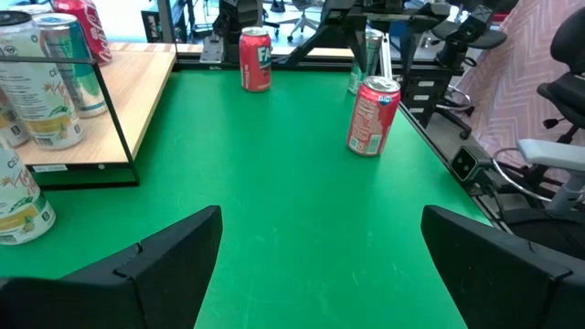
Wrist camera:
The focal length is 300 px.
If a divider were set up midway between the red cylindrical metal soda can near <378, 91> and the pale can near <33, 87>, which compartment would the pale can near <33, 87> end up in, from the camera's view: right or left?
Left.
Suppose the robot is aiming for the red cylindrical metal soda can near <378, 91> but is positioned above the pale can near <33, 87> by mistake. To fix this, should it move right or left?
Right.
